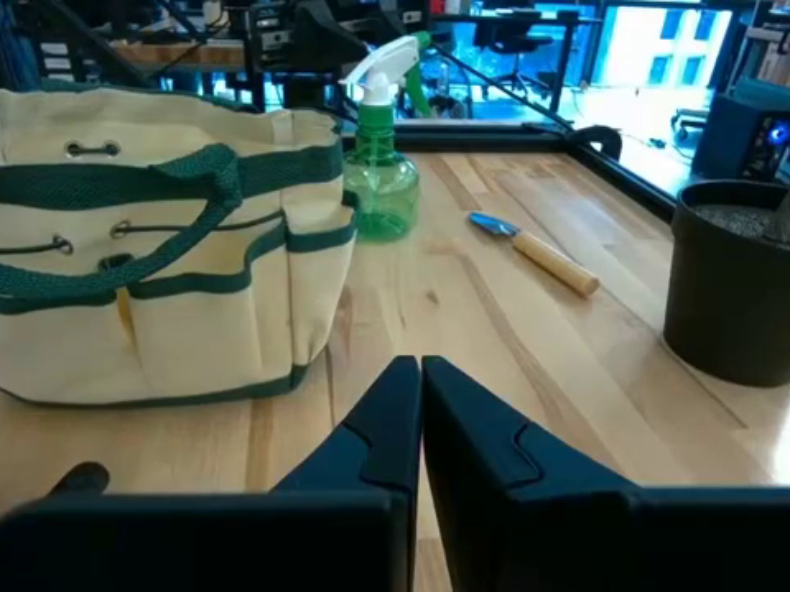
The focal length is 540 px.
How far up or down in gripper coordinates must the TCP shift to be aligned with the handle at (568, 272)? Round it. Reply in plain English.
You'd move 8cm down.
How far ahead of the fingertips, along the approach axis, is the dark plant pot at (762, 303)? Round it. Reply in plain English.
18cm forward.
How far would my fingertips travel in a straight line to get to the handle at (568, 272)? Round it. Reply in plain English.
Something like 35cm.
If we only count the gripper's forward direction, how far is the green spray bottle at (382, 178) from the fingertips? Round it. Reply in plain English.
About 38cm.
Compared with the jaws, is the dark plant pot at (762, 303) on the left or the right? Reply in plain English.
Confirmed: right.
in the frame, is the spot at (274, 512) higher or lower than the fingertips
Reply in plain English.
In the frame, the spot at (274, 512) appears lower than the fingertips.
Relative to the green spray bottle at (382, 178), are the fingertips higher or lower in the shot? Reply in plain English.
In the shot, the fingertips appear lower than the green spray bottle at (382, 178).
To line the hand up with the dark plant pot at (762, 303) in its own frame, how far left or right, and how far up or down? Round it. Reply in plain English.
Move 20cm right and 5cm down.
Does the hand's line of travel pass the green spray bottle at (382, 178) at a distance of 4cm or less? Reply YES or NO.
YES
